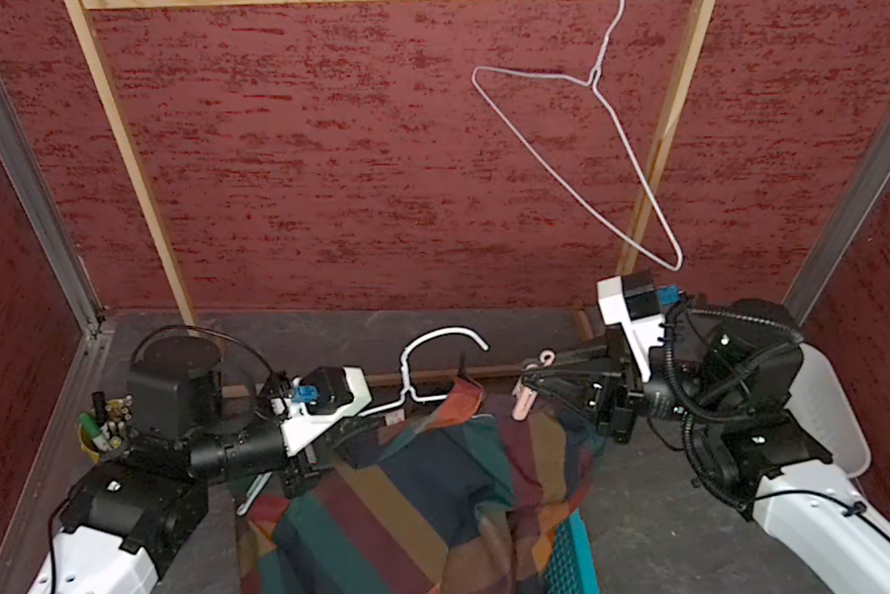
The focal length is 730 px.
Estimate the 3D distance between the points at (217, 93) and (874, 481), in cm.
106.1
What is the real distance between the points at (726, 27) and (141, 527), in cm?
87.2
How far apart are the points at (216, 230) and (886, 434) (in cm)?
101.9
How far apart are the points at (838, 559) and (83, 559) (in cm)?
52.6
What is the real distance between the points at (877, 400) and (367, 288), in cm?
78.5
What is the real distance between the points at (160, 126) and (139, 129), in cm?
2.9
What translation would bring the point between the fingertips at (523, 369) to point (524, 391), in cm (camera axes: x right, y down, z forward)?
0.2, 2.0, 0.7
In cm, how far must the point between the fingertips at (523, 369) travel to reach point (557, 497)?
14.1
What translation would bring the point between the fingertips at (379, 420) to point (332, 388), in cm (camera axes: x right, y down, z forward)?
-3.1, -3.1, -13.5
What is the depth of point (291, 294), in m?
1.245
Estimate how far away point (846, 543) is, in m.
0.518
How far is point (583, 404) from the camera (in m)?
0.675
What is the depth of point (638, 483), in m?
1.036
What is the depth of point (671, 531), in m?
0.985
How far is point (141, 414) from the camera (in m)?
0.544
